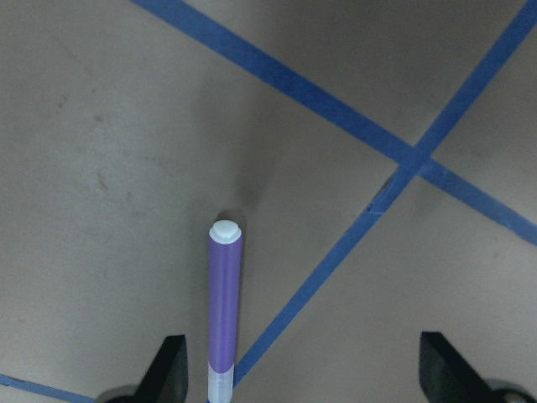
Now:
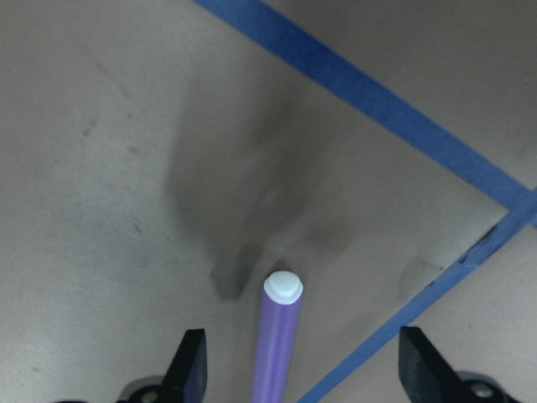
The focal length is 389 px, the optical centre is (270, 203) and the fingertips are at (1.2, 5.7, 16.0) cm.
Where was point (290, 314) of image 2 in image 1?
[231, 252]
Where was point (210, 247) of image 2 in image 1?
[164, 200]
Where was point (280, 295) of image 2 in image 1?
[222, 237]
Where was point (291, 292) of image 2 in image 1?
[230, 234]
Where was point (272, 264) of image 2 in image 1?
[216, 214]
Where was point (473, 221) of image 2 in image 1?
[372, 174]
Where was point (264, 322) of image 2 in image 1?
[212, 262]
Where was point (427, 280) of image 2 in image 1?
[344, 226]
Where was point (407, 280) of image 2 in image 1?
[328, 227]
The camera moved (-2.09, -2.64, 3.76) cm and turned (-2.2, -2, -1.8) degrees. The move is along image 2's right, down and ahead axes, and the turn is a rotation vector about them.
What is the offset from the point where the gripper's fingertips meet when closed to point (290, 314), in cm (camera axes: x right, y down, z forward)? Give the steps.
In image 1: (231, 252)
Lens distortion: small
With the camera's turn undone = (231, 252) rotated by (2.2, 2, 1.8) degrees = (244, 236)
Shift in y = 236 - 314 = -78 px
Pixels from centre = 236 - 203 = 33 px
Depth = (focal length * move down - pixels from centre * move ahead) / shift = (389 * (-2.64) - 33 * 3.76) / (-78) = (-1026.96 - 124.08) / (-78) = -1151.04 / (-78) = 14.8 cm
Right of the camera = (x - centre x) * depth / focal length = (290 - 270) * 14.8 / 389 = 0.8 cm
Down from the camera = (y - centre y) * depth / focal length = (314 - 203) * 14.8 / 389 = 4.2 cm
Offset = (right, down, depth) - fingertips = (0.8, 4.2, 14.8) - (1.2, 5.7, 16.0) = (-0.4, -1.5, -1.2) cm
If I closed now, would that point be between the fingertips? maybe
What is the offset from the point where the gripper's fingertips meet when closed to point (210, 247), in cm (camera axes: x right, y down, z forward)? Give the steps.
In image 1: (164, 200)
Lens distortion: small
With the camera's turn undone = (164, 200) rotated by (2.2, 2, 1.8) degrees = (179, 182)
Shift in y = 182 - 247 = -65 px
Pixels from centre = 182 - 203 = -21 px
Depth = (focal length * move down - pixels from centre * move ahead) / shift = (389 * (-2.64) - (-21) * 3.76) / (-65) = (-1026.96 - (-78.96)) / (-65) = -948 / (-65) = 14.6 cm
Right of the camera = (x - centre x) * depth / focal length = (210 - 270) * 14.6 / 389 = -2.3 cm
Down from the camera = (y - centre y) * depth / focal length = (247 - 203) * 14.6 / 389 = 1.7 cm
Offset = (right, down, depth) - fingertips = (-2.3, 1.7, 14.6) - (1.2, 5.7, 16.0) = (-3.5, -4.0, -1.4) cm
If I closed now, would that point be between the fingertips? no
